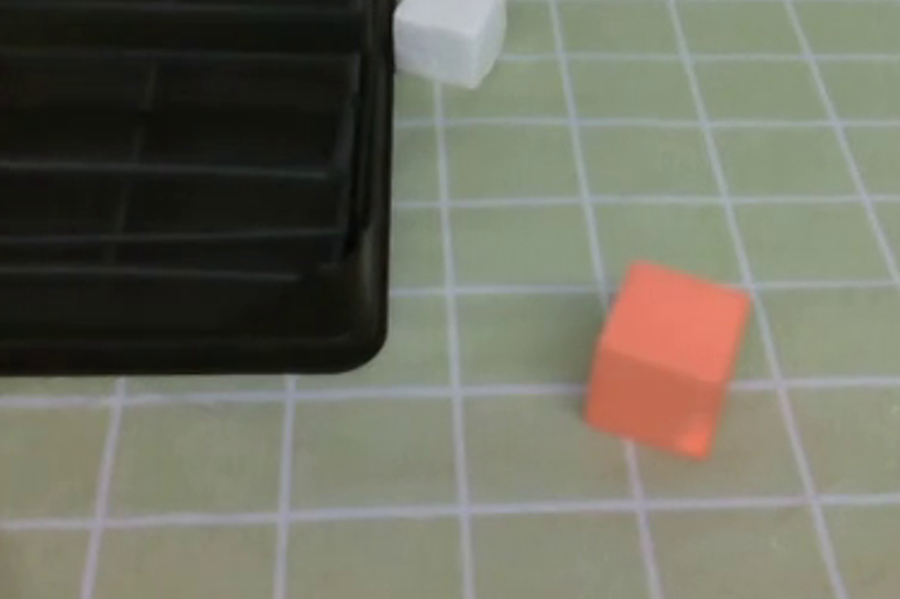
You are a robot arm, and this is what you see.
**Question:** How wide do my fingers need to spread to hold the orange block in cm? Digits only.
**Answer:** 3.7

**Question:** distance the orange block @ (667, 349) and the rack @ (68, 108)
Measure in cm. Digits only.
**Answer:** 22.9

**Question:** Give me the range from the camera to the rack. Measure in cm. Digits only.
**Answer:** 50.6

